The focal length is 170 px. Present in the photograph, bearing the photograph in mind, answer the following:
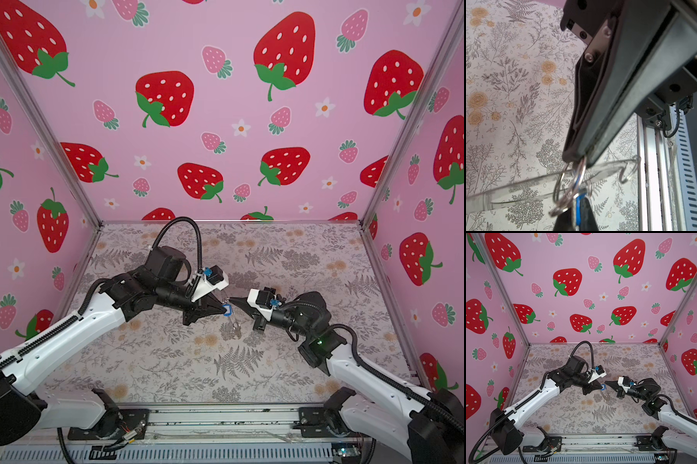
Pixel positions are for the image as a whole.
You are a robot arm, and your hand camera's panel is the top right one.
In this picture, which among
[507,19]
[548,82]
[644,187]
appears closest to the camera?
[644,187]

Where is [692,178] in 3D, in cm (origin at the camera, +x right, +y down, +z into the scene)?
(24.4, 13.0, 38.4)

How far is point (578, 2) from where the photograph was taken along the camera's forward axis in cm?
10.7

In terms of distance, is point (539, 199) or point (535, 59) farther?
point (535, 59)

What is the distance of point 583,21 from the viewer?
11.7cm

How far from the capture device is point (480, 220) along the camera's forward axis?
27.7cm

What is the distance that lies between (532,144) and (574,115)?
277 mm

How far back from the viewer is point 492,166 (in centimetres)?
31.4

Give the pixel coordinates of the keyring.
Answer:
(472, 204)

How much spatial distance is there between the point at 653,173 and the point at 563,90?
0.880ft

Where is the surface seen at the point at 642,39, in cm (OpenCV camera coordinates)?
(2.6, -3.1, 7.4)

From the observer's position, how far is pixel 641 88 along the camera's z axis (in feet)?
0.241

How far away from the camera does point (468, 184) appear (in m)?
0.294

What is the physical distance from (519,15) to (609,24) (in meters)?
0.523

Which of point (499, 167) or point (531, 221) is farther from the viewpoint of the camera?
point (499, 167)

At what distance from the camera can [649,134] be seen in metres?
0.413

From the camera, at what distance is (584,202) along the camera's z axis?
3.50 inches

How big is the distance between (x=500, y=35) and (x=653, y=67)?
0.494 metres
